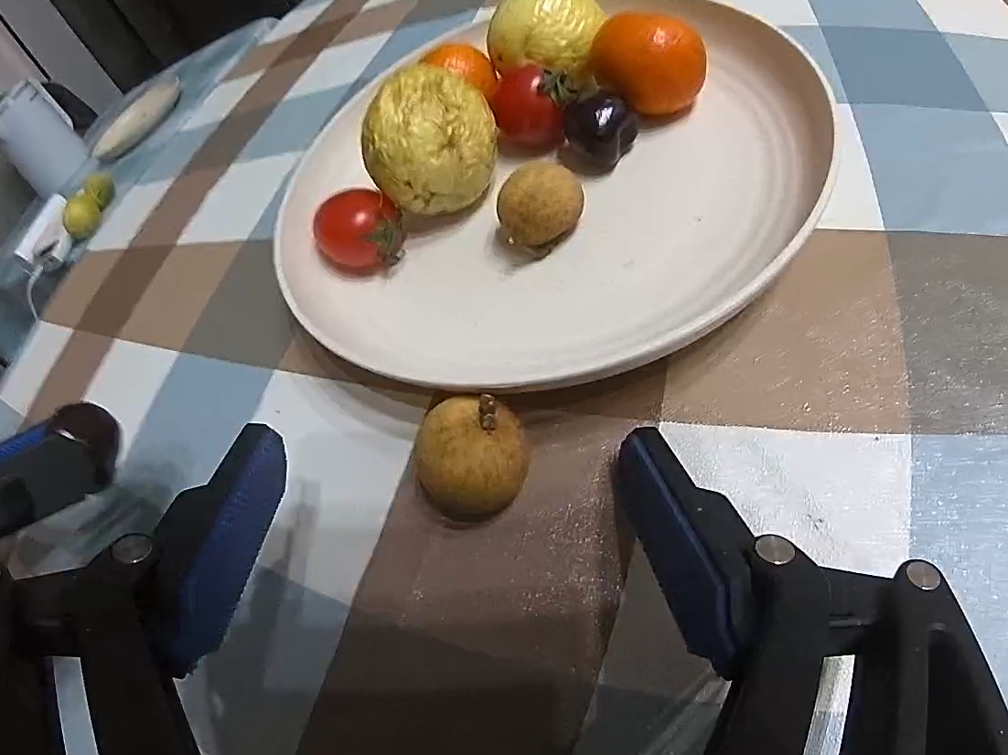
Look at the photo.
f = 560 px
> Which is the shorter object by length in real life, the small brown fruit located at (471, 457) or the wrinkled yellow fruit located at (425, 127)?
small brown fruit
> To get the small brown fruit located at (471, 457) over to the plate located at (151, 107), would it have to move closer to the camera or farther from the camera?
farther
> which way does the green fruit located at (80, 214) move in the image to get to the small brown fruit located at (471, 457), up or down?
down
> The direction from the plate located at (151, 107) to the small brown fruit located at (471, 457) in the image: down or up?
down
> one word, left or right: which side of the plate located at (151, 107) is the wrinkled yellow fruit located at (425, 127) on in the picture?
right
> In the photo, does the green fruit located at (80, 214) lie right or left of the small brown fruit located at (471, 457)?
left
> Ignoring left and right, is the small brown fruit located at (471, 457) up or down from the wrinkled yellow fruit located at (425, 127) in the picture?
down
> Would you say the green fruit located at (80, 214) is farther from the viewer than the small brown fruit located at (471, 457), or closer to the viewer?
farther
